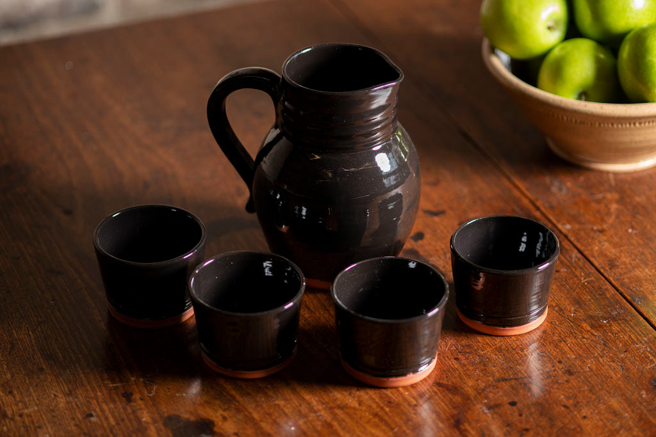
### What's the depth of the pitcher rim at 350,91 in this frame, in cm? Format: JSON
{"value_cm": 93.5}

### What's the depth of the cup interior at 389,288 in this frame, in cm? Format: JSON
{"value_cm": 89.9}

### What's the depth of the pitcher handle at 224,126 in this frame, in cm? Format: JSON
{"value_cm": 97.8}

### What's the depth of the green apple at 580,71 in this frame, in cm? Format: JSON
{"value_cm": 107.2}

### What's the depth of the black glazed pitcher at 327,157 in this frame, in cm? Format: JSON
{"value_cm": 90.7}

### What's the depth of the black ceramic cup at 389,320 in this frame, in cm? Format: JSON
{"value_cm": 83.3}

